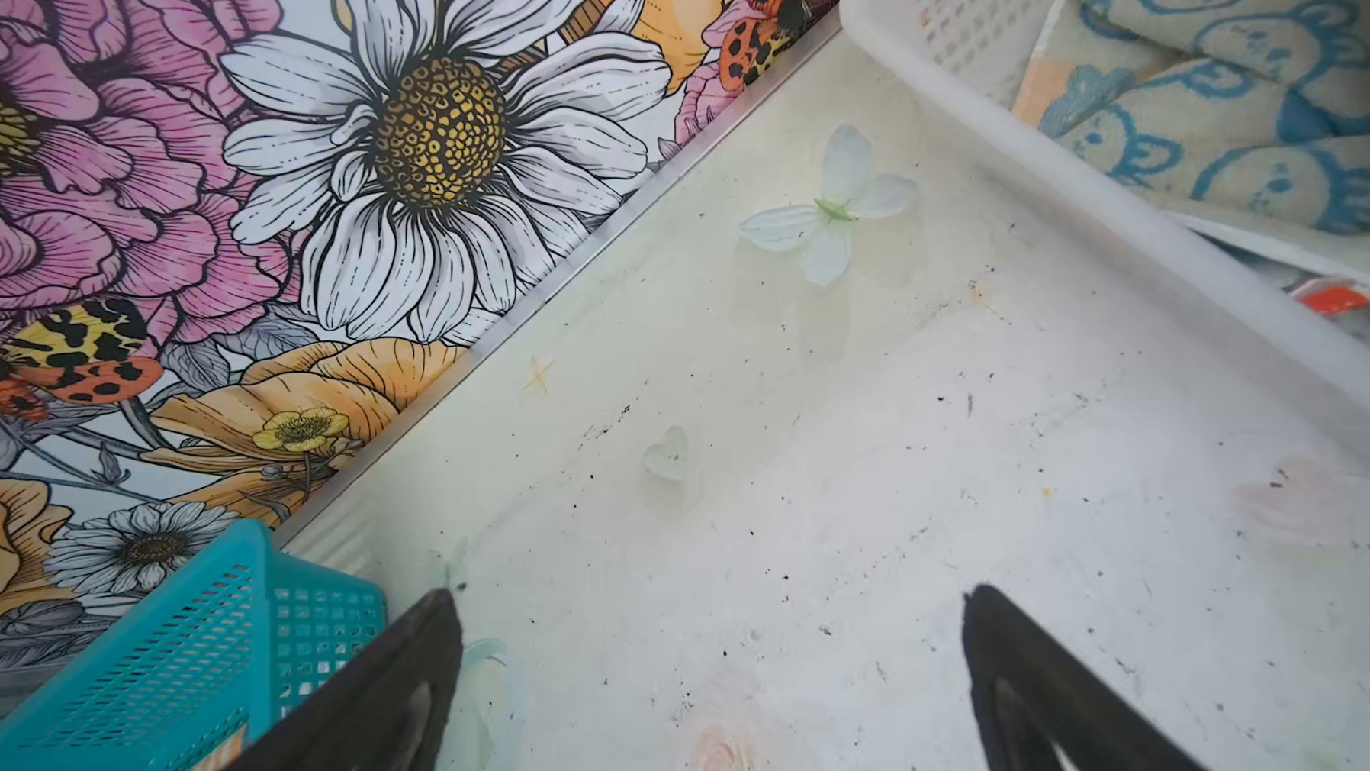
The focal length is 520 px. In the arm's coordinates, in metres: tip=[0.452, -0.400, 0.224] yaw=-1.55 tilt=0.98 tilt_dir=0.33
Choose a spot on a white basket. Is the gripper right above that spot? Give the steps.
White basket: at (1031, 147)
Where the gripper would land: (873, 600)
Gap right in the image ≈ 0.096 m
Gap up in the image ≈ 0.146 m
Image right, in the arm's axes = (cos(yaw), sin(yaw)) = (cos(-1.55), sin(-1.55)) = (0.021, -1.000)
Image up, in the arm's axes = (-sin(yaw), cos(yaw)) = (1.000, 0.021)
Move = gap right × image right + gap up × image up = 0.096 × (0.021, -1.000) + 0.146 × (1.000, 0.021) = (0.148, -0.093) m
Goal = tip + move = (0.452, -0.400) + (0.148, -0.093) = (0.600, -0.493) m
Distance to move = √(0.148² + (-0.093)²) = 0.175 m
Lined up (within 0.02 m)? 0.175 ≥ 0.02, so no
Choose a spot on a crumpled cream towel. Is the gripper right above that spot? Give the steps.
Crumpled cream towel: at (1268, 86)
Where the gripper would land: (873, 600)
Gap right in the image ≈ 0.206 m
Gap up in the image ≈ 0.191 m
Image right, in the arm's axes = (cos(yaw), sin(yaw)) = (cos(-1.55), sin(-1.55)) = (0.021, -1.000)
Image up, in the arm's axes = (-sin(yaw), cos(yaw)) = (1.000, 0.021)
Move = gap right × image right + gap up × image up = 0.206 × (0.021, -1.000) + 0.191 × (1.000, 0.021) = (0.195, -0.202) m
Goal = tip + move = (0.452, -0.400) + (0.195, -0.202) = (0.647, -0.602) m
Distance to move = √(0.195² + (-0.202)²) = 0.281 m
Lined up (within 0.02 m)? 0.281 ≥ 0.02, so no
